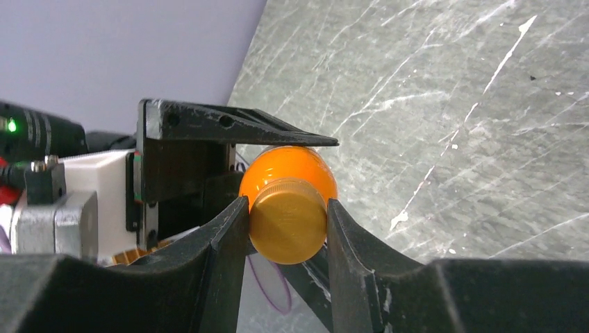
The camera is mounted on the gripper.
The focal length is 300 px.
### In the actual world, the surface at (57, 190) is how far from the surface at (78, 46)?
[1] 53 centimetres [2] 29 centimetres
1

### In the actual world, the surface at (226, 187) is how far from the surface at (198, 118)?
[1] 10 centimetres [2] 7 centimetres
2

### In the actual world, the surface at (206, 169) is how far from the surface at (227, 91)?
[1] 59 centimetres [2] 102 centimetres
1

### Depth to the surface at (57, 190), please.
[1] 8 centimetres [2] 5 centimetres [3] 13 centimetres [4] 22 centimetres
3

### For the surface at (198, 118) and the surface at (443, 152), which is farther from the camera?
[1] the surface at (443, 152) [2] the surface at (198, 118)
1

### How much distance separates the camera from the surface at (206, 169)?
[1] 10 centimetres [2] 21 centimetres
2

